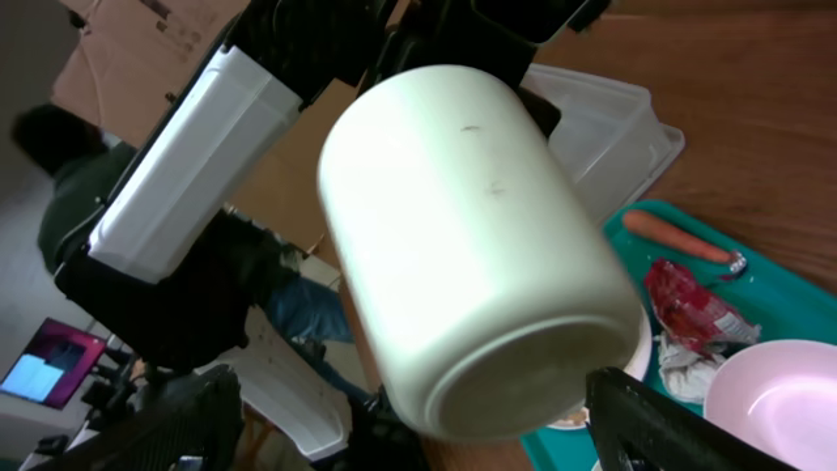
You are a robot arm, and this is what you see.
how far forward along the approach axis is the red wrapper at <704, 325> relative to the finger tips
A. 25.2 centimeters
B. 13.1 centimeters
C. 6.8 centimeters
A. 25.2 centimeters

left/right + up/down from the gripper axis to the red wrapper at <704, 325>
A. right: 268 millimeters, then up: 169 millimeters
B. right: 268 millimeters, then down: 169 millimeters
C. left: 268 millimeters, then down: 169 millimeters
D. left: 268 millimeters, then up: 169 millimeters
B. right: 268 millimeters, then down: 169 millimeters

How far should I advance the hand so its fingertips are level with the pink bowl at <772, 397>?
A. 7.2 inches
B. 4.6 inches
A. 7.2 inches

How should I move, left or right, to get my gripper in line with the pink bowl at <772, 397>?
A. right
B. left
A. right

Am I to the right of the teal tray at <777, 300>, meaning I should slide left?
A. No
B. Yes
A. No

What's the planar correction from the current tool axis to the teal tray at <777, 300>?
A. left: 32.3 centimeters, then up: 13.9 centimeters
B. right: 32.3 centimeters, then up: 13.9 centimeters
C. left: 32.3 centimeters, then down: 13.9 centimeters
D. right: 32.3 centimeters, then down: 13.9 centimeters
D. right: 32.3 centimeters, then down: 13.9 centimeters

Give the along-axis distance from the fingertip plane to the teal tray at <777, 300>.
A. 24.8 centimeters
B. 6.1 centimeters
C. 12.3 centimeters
A. 24.8 centimeters

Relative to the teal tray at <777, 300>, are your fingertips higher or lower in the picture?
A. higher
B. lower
B. lower

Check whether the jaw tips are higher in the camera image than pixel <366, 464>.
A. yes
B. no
A. yes

